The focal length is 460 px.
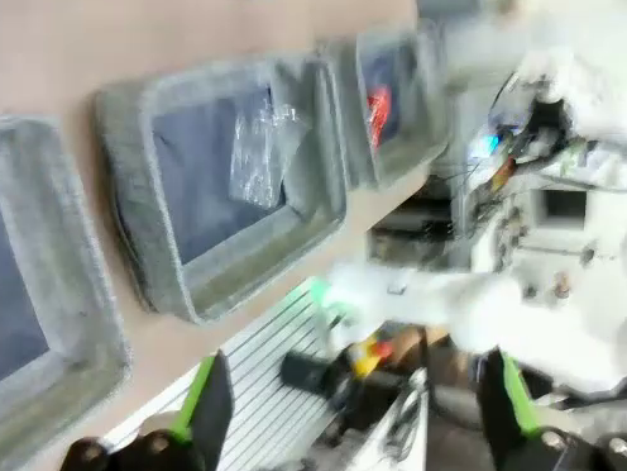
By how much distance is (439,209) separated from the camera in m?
2.096

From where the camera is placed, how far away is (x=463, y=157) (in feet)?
6.172

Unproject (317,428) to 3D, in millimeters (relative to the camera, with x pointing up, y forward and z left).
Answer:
(-460, 1030, -8)

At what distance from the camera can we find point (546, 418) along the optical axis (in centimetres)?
9.9

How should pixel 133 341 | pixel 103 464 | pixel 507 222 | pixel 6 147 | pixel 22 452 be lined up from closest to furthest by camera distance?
pixel 103 464 → pixel 22 452 → pixel 6 147 → pixel 133 341 → pixel 507 222

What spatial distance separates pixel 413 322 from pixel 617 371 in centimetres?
41.5

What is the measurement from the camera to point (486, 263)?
2.056 meters

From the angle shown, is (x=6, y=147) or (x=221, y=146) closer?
(x=6, y=147)

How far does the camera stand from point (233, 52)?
496 millimetres

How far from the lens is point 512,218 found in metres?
2.360

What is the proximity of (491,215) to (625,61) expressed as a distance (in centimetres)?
172.7

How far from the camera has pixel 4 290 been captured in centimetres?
30.6

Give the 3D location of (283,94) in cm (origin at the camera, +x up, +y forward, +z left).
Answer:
(17.8, 55.9, 3.8)

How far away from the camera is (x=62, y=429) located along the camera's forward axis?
0.921 ft

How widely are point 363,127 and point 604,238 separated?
116.34 inches

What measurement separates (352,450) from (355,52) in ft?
2.907

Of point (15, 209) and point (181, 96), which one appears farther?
point (181, 96)
